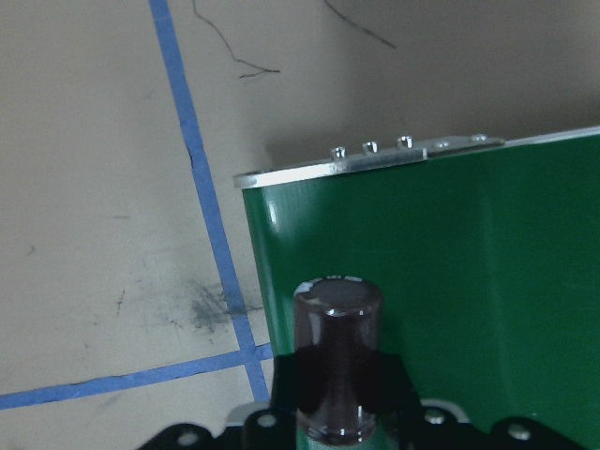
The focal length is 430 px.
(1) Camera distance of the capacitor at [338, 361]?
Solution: I'd say 14.2 cm.
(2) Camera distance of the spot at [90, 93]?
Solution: I'd say 24.8 cm.
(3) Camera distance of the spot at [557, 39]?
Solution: I'd say 24.0 cm.
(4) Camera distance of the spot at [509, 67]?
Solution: I'd say 24.3 cm.
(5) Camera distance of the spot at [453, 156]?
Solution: I'd say 18.3 cm.
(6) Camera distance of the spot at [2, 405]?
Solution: I'd say 28.6 cm.
